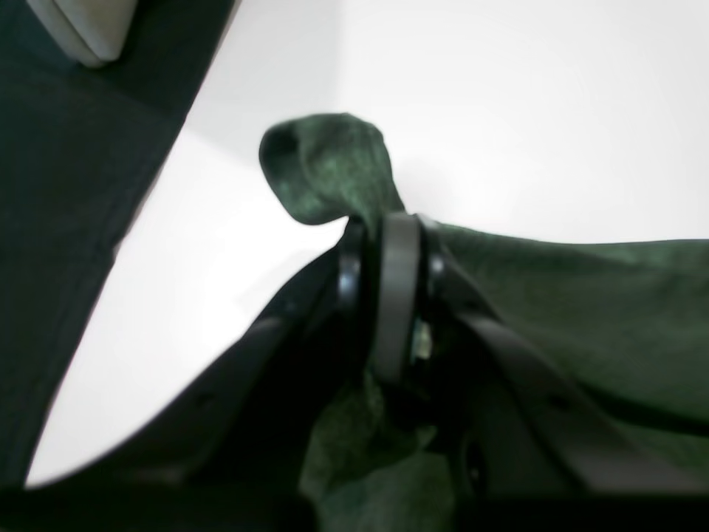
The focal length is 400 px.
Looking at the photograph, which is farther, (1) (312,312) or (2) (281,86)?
(2) (281,86)

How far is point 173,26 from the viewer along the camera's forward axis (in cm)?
25.9

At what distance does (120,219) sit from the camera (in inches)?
8.64

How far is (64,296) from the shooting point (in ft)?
0.67

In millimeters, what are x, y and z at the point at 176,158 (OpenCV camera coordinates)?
(-98, -60, 235)

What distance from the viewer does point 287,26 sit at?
0.27 meters

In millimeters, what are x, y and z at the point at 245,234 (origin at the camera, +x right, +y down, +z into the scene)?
(-54, -16, 210)

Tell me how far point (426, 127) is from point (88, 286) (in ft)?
0.63

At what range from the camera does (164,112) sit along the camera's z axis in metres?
0.24

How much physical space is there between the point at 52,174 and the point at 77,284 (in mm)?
69

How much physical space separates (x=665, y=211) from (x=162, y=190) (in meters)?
0.26

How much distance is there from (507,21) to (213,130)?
0.20 metres

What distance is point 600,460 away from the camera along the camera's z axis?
4.9 centimetres

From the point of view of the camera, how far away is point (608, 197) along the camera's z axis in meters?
0.20

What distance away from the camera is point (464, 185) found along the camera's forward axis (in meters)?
0.21

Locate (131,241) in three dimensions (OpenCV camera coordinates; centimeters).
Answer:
(-11.2, -1.2, 21.5)

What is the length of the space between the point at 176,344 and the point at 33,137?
0.505ft

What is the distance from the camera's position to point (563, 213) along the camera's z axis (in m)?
0.20

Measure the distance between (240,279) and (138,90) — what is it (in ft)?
0.45

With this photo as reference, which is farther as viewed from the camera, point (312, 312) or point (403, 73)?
point (403, 73)

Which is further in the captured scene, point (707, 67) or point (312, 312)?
point (707, 67)
